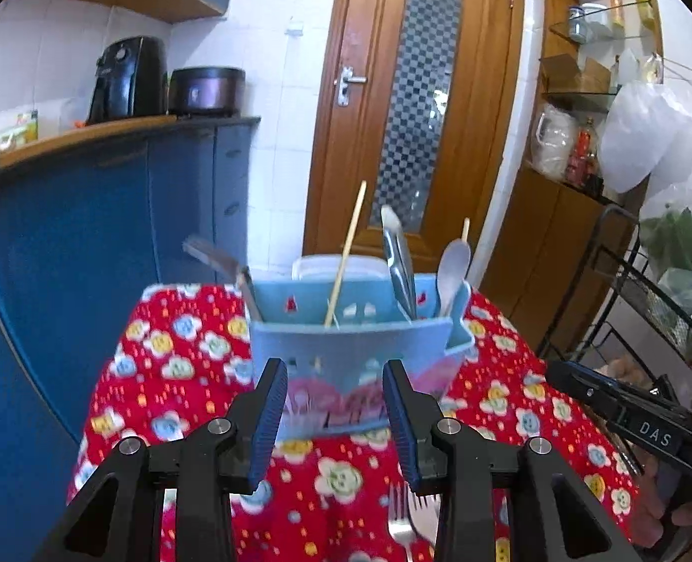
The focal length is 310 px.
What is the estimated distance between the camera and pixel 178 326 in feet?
1.16

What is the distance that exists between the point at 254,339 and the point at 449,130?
135.3cm

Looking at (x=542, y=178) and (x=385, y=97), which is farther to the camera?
(x=385, y=97)

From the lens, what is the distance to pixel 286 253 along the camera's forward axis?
61.49 inches

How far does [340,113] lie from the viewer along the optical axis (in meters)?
1.19

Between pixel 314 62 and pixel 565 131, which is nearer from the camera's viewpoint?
pixel 565 131

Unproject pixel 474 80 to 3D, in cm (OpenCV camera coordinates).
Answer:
(57.8, -89.6, 108.4)

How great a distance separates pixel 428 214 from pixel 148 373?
1.35 meters

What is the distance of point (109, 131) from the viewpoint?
394 mm

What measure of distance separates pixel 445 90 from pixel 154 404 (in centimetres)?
144.7

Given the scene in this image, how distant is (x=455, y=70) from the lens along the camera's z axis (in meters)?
1.07

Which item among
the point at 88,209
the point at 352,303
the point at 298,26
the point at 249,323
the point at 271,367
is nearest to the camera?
the point at 271,367

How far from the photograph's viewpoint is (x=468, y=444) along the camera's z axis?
67 mm

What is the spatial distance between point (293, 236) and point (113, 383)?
1.30 meters

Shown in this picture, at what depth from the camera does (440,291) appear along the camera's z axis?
0.904ft

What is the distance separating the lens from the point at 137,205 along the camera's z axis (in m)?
0.58

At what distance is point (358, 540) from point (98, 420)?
266mm

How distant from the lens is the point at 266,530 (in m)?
0.17

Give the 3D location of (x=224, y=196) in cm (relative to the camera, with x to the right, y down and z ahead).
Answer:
(-47.3, -33.4, 111.2)

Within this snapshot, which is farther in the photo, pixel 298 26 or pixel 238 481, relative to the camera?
pixel 298 26

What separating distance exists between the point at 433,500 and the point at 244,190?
138.4 cm

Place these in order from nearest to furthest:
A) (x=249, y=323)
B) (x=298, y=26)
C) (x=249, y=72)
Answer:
1. (x=249, y=323)
2. (x=298, y=26)
3. (x=249, y=72)

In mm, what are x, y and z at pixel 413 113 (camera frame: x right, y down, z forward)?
(296, -729, 1191)
